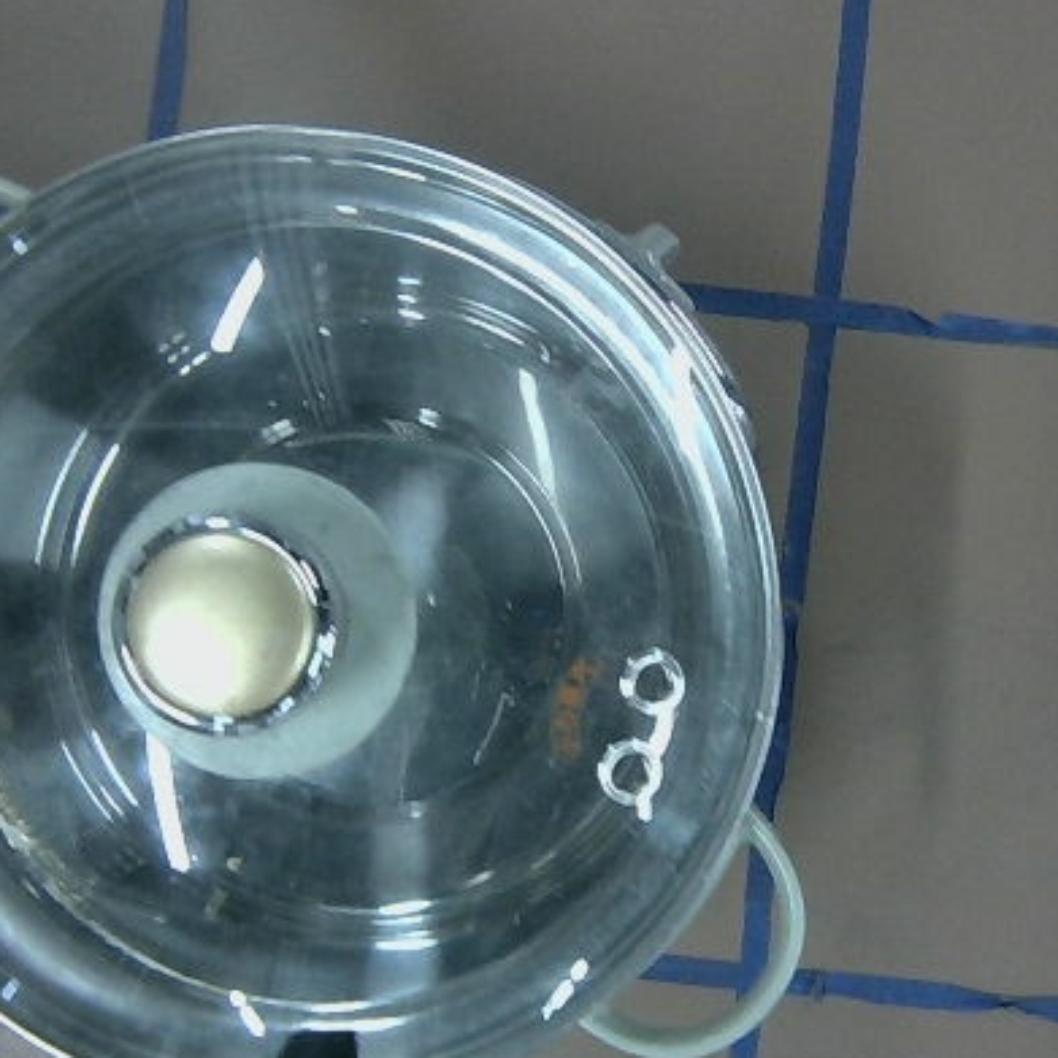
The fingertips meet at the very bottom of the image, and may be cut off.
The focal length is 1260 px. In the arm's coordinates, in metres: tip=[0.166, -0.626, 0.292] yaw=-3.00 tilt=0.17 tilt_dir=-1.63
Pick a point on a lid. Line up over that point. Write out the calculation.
Lid: pixel (531, 491)
Going straight down, the gripper lands at: (675, 871)
Gap right in the picture ≈ -0.038 m
Gap up in the picture ≈ 0.105 m
Picture right, in the arm's axes = (cos(yaw), sin(yaw)) = (cos(-3.00), sin(-3.00)) = (-0.990, -0.141)
Picture up, in the arm's axes = (-sin(yaw), cos(yaw)) = (0.141, -0.990)
Move = gap right × picture right + gap up × picture up = -0.038 × (-0.990, -0.141) + 0.105 × (0.141, -0.990) = (0.052, -0.099) m
Goal = tip + move = (0.166, -0.626) + (0.052, -0.099) = (0.218, -0.725) m
Length of the move = √(0.052² + (-0.099)²) = 0.112 m
Lined up before moving (within 0.02 m)? 0.112 ≥ 0.02, so no
